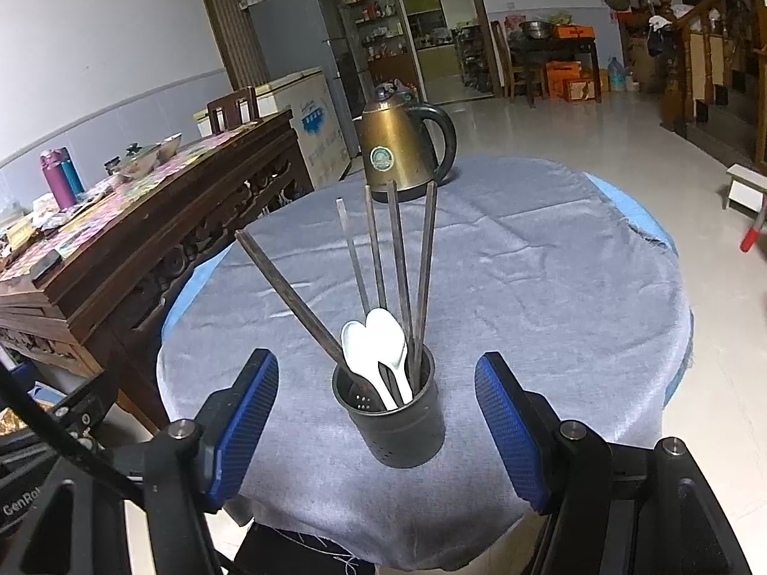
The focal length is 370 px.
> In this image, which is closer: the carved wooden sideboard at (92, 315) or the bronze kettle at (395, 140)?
carved wooden sideboard
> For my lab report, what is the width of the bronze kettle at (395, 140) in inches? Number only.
7.4
